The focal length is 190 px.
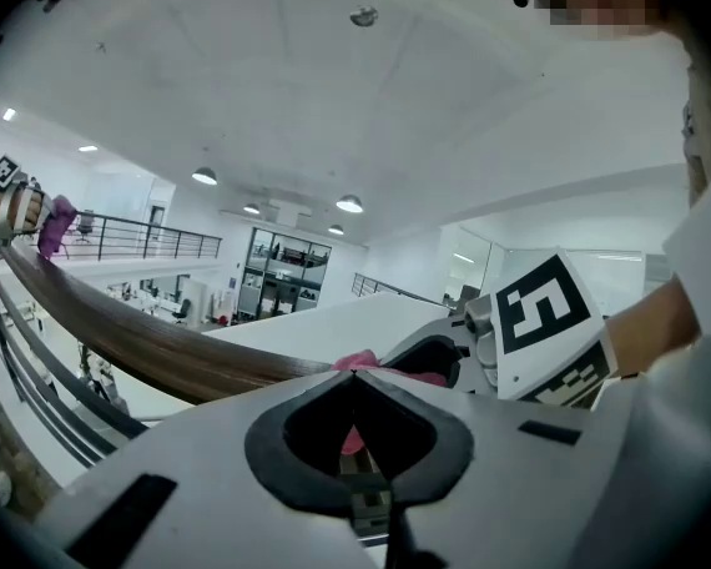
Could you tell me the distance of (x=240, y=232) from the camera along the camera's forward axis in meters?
7.24

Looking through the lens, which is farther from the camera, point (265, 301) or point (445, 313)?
point (265, 301)

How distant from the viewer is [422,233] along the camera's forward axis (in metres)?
3.73

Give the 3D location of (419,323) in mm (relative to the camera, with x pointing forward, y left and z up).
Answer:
(2015, -709, -437)

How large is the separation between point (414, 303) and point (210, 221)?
7979 millimetres

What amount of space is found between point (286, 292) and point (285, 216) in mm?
3572

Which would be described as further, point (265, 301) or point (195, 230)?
point (265, 301)

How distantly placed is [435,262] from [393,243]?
2308 mm

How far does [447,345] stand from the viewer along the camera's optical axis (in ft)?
0.55

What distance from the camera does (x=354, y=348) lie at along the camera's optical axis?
6.251 feet

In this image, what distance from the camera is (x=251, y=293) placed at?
7.88m

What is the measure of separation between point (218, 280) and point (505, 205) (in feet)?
30.80

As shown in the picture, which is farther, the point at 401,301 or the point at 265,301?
the point at 265,301

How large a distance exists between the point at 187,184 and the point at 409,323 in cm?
703.1

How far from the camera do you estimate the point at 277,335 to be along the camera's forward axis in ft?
5.80

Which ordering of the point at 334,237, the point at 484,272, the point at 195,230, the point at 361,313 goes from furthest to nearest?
the point at 334,237 > the point at 195,230 > the point at 484,272 > the point at 361,313

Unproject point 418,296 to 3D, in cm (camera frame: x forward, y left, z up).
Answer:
(331.8, -113.6, -21.7)

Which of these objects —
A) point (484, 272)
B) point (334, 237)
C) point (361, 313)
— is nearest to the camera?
point (361, 313)

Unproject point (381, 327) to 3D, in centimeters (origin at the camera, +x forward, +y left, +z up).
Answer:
(194.1, -26.7, -45.1)

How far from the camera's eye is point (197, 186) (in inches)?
181.18

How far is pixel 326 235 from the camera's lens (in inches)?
317.68

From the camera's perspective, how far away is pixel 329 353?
6.125 feet

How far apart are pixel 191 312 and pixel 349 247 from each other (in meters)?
7.66
